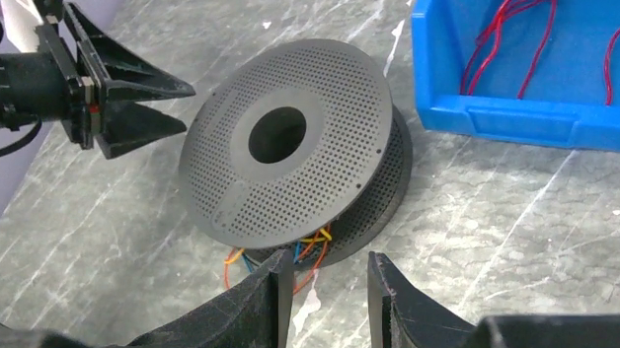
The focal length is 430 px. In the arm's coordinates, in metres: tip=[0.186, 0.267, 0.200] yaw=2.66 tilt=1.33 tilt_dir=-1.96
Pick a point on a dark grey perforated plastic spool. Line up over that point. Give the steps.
Dark grey perforated plastic spool: at (264, 197)
Going straight down, the gripper lands at: (440, 342)
Error right in the image ≈ -0.113 m
Error up in the image ≈ 0.106 m
Image right, in the arm's axes = (cos(yaw), sin(yaw)) = (cos(2.66), sin(2.66)) = (-0.886, 0.463)
Image up, in the arm's axes = (-sin(yaw), cos(yaw)) = (-0.463, -0.886)
Move = error right · image right + error up · image up = -0.113 · (-0.886, 0.463) + 0.106 · (-0.463, -0.886) = (0.051, -0.146) m
Goal = tip + move = (0.186, 0.267) + (0.051, -0.146) = (0.237, 0.121) m
Distance to move = √(0.051² + (-0.146)²) = 0.155 m
Lined up already (within 0.02 m)? 0.155 ≥ 0.02, so no
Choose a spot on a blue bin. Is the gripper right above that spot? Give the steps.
Blue bin: at (561, 116)
Going straight down, the gripper lands at: (440, 342)
Error right in the image ≈ 0.104 m
Error up in the image ≈ 0.129 m
Image right, in the arm's axes = (cos(yaw), sin(yaw)) = (cos(2.66), sin(2.66)) = (-0.886, 0.463)
Image up, in the arm's axes = (-sin(yaw), cos(yaw)) = (-0.463, -0.886)
Move = error right · image right + error up · image up = 0.104 · (-0.886, 0.463) + 0.129 · (-0.463, -0.886) = (-0.152, -0.066) m
Goal = tip + move = (0.186, 0.267) + (-0.152, -0.066) = (0.034, 0.201) m
Distance to move = √((-0.152)² + (-0.066)²) = 0.166 m
Lined up (within 0.02 m)? 0.166 ≥ 0.02, so no
